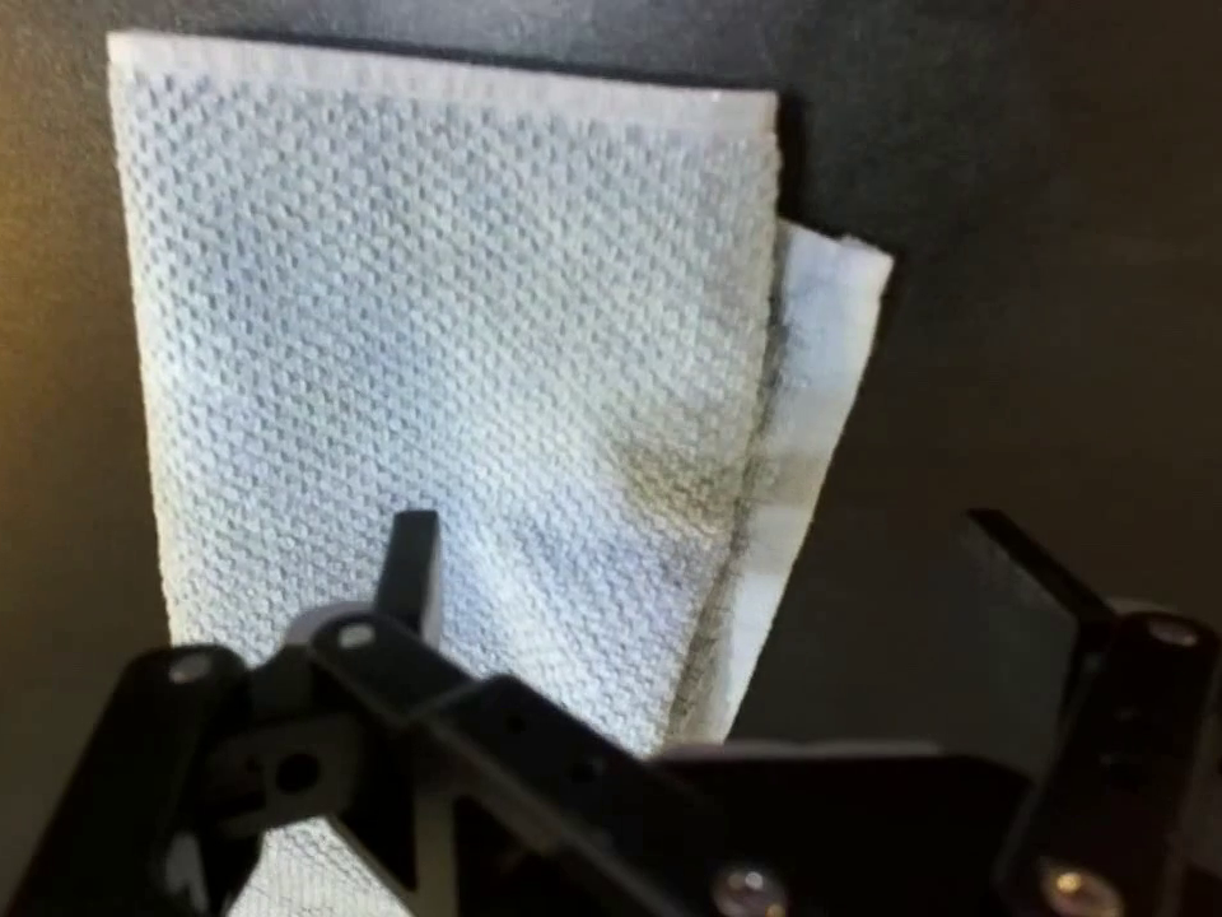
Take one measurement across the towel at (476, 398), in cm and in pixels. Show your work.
True size ≈ 16.1 cm
Endpoints: (141, 365), (836, 435)
Size in the image = sqrt((836 - 141)^2 + (435 - 365)^2) = 699 px
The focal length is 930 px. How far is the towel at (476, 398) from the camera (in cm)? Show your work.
Distance = focal length * true size / size in the image = 930 * 16.1 / 699 = 21.4 cm
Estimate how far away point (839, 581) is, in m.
0.236
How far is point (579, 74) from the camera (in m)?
0.192
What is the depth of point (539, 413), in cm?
21.7
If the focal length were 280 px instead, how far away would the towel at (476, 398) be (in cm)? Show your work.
Distance = focal length * true size / size in the image = 280 * 16.1 / 699 = 6.4 cm
